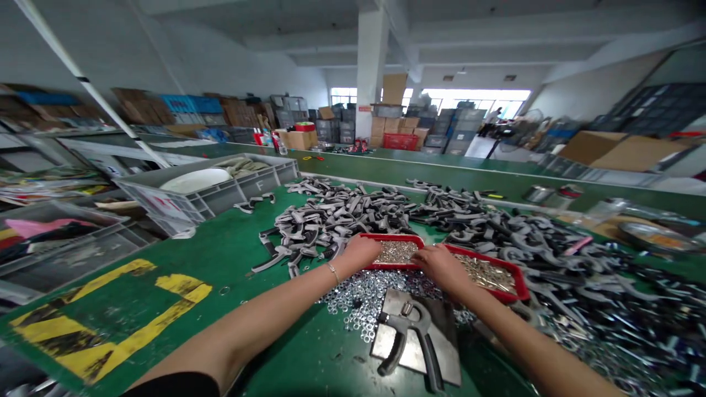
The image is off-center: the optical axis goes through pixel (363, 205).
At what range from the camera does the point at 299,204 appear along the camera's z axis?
78.7cm

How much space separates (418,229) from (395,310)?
0.372 metres

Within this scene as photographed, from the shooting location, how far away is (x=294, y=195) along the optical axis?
2.809 ft

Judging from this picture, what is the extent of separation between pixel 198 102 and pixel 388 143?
3030mm

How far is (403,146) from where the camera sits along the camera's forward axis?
3672 mm

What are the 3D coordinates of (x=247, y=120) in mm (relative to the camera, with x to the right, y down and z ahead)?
(-4101, -3995, 6066)

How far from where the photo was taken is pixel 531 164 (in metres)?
1.792

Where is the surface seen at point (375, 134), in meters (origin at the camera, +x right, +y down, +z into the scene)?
(0.271, -2.186, 3.969)

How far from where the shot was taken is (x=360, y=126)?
4220 mm

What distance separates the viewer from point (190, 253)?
511mm

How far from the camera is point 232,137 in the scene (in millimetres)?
2077

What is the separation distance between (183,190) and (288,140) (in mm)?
1197

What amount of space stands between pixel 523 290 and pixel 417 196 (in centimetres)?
63.1

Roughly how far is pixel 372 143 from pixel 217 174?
13.301 ft

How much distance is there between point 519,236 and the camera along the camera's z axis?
476 mm

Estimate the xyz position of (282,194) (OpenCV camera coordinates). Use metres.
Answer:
(-0.405, -0.070, 0.862)

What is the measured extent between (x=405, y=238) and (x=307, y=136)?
172.6cm

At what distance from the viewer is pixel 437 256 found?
342 mm
